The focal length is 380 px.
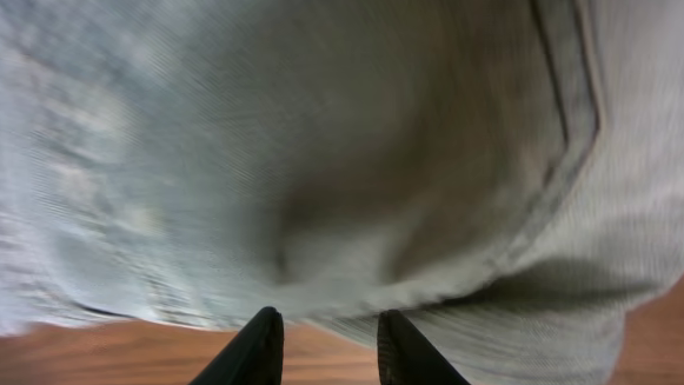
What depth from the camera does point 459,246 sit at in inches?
6.61

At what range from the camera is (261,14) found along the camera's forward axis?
0.142 meters

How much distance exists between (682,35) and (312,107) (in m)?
0.122

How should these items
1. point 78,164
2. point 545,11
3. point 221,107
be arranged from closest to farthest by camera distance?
point 545,11, point 221,107, point 78,164

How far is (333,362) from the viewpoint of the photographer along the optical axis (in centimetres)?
21.0

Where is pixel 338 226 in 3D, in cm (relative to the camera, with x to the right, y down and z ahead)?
(-0.2, 1.6, 17.6)

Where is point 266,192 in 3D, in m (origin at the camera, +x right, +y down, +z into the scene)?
(-0.036, 0.000, 0.182)

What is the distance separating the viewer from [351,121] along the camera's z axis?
15.8 centimetres

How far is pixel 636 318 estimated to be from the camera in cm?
16.2

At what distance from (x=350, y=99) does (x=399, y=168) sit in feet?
0.116

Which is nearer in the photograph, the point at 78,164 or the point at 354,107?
the point at 354,107

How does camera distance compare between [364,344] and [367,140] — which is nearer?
[367,140]

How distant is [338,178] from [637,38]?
0.112m

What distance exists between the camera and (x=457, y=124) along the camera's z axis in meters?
0.149

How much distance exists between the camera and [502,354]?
179mm

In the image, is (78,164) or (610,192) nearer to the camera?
(610,192)

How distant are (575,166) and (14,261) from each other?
315 millimetres

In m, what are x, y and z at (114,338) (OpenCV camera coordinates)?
(-0.149, 0.096, 0.244)

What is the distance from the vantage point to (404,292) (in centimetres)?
18.5

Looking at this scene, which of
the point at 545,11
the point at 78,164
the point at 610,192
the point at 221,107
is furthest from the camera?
the point at 78,164

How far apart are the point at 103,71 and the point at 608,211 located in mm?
221

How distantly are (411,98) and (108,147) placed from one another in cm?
15.0

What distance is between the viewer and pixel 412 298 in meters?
0.185
